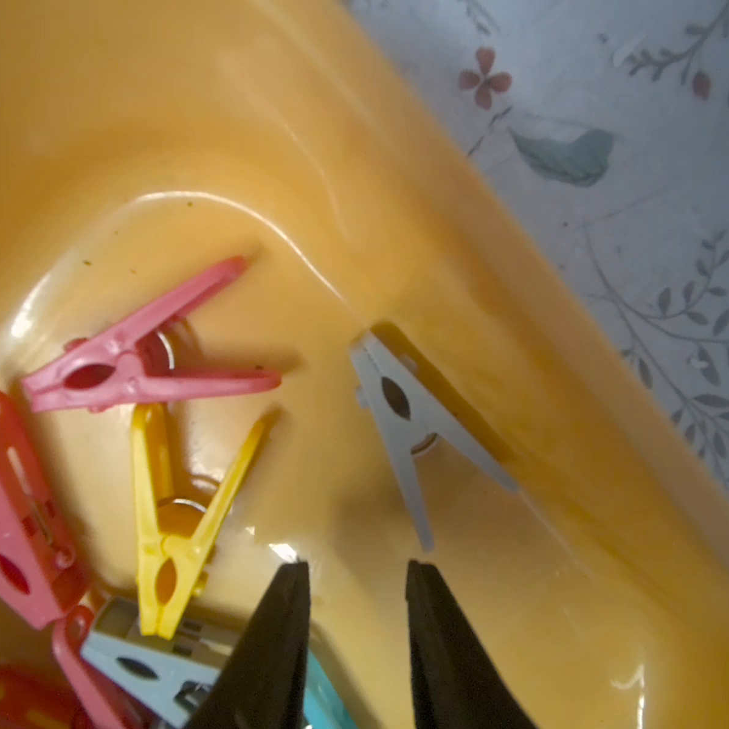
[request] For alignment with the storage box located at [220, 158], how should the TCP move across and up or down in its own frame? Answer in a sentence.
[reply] In the gripper's own frame, pointing the fingers straight at the storage box located at [220, 158] calls for a shift of 1.3 inches to the left and 3.3 inches up.
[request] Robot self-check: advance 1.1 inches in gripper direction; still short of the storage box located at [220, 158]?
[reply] Yes.
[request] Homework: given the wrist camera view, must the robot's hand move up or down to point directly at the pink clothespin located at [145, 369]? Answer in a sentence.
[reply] For the jaws to point directly at the pink clothespin located at [145, 369], the camera frame direction is up.
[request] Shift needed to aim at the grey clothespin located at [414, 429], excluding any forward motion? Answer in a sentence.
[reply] The planar move that aligns the end effector with the grey clothespin located at [414, 429] is 0.5 inches to the right and 1.1 inches up.
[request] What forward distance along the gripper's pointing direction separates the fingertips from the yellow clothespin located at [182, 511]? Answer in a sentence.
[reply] The forward distance from the fingertips along the gripper's pointing direction to the yellow clothespin located at [182, 511] is 0.5 inches.
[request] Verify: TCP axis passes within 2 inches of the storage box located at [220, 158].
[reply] No.
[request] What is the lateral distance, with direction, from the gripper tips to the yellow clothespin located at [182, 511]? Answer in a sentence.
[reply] The side-to-side move that centers the gripper on the yellow clothespin located at [182, 511] is 1.8 inches to the left.
